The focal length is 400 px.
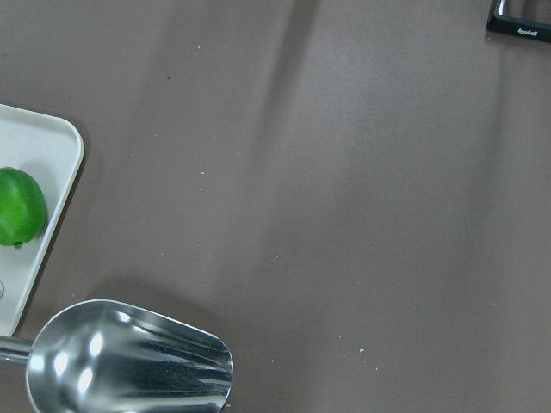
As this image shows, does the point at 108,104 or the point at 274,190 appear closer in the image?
the point at 274,190

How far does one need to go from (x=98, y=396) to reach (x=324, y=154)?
272mm

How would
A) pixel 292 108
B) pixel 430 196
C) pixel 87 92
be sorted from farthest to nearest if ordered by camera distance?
pixel 87 92 > pixel 292 108 > pixel 430 196

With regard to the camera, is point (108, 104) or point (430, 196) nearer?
point (430, 196)

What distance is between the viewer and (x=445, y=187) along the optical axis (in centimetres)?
33.8

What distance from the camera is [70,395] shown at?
307 mm

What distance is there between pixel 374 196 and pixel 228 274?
142mm

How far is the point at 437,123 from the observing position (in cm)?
35.1

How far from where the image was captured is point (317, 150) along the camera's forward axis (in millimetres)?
357

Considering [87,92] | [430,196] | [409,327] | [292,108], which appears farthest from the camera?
[87,92]

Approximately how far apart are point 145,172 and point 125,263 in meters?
0.085

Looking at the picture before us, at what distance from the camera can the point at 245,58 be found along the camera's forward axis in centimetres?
38.6

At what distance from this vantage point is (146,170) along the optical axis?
370 mm

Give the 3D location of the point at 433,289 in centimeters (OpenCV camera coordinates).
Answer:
(12.6, 6.8, 32.1)

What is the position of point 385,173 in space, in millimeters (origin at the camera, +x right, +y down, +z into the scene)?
(94, -28, 346)

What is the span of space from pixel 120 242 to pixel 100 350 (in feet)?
0.301

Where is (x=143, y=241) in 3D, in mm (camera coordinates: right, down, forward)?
(-119, 32, 355)

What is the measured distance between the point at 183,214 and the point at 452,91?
0.265 m

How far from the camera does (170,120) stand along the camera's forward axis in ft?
1.244

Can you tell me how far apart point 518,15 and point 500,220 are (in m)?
0.193

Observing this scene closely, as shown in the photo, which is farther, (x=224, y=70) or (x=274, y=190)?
(x=224, y=70)

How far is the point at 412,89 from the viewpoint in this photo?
36.1 cm

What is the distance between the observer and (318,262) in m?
0.335
